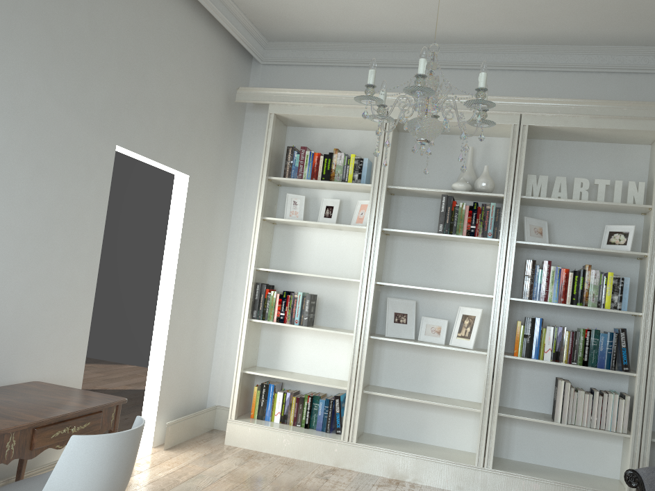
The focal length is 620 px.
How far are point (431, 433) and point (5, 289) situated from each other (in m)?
3.18

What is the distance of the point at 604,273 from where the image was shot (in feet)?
14.8

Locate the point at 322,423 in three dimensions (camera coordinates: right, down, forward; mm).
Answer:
(-37, 1377, 4738)

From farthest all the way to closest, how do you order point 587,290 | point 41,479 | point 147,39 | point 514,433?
1. point 514,433
2. point 587,290
3. point 147,39
4. point 41,479

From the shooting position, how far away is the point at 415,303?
477 centimetres

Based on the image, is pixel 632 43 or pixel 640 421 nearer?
pixel 640 421

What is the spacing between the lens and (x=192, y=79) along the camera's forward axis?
449 centimetres

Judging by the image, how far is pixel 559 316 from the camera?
4.56m

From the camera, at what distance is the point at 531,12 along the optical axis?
4208mm

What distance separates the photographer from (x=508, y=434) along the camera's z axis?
4.58 m

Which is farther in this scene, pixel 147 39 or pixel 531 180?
pixel 531 180

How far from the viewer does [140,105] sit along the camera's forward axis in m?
3.91

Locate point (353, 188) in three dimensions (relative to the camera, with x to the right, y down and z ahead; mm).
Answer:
(211, -453, 4909)

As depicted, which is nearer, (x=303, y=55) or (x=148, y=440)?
(x=148, y=440)

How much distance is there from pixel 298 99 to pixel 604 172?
2.39m

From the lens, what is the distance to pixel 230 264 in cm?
531

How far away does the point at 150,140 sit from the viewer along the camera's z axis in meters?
4.05

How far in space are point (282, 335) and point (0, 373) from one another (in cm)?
244

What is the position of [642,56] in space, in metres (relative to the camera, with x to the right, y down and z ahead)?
(2.33, -1.40, 4.55)

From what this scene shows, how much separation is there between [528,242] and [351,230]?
4.49ft

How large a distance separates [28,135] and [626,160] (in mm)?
3973

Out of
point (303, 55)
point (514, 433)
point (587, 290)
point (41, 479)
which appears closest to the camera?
point (41, 479)

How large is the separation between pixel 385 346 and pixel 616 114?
2383 millimetres
